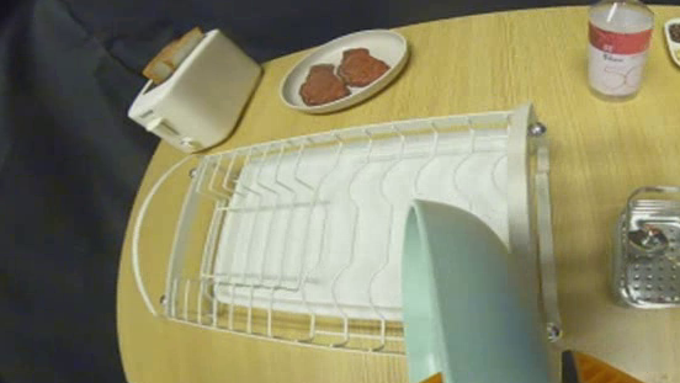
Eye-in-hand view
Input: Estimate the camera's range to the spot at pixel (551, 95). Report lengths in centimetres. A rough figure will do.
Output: Roughly 41 centimetres.
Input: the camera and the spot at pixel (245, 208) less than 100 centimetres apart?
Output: Yes.
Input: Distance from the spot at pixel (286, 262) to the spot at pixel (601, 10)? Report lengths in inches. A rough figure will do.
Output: Roughly 18 inches.
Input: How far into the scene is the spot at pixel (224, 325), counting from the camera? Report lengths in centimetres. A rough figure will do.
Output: Roughly 49 centimetres.
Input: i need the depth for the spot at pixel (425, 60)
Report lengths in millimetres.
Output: Roughly 531 millimetres.
